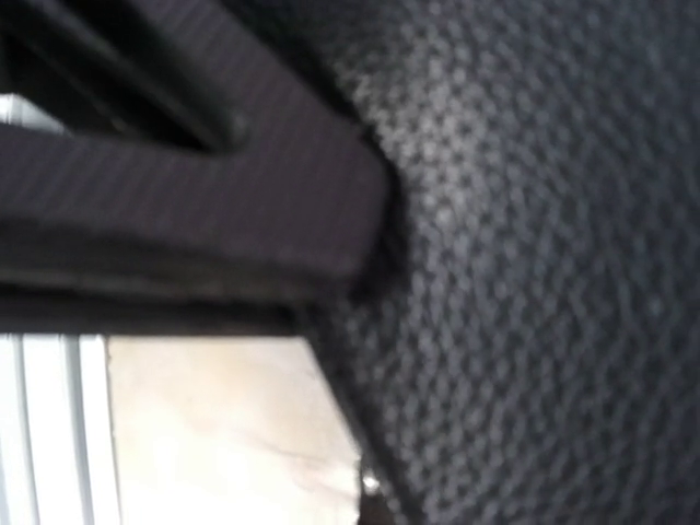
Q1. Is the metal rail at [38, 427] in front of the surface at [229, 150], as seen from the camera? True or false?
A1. False

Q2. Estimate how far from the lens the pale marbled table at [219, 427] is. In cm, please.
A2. Around 11.7 centimeters

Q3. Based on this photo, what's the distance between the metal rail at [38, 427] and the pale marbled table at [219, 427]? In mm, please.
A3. Around 74 millimeters

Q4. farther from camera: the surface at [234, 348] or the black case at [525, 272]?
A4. The surface at [234, 348]

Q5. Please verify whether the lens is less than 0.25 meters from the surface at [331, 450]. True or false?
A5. True

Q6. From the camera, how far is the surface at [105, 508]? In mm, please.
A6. Around 138 millimeters

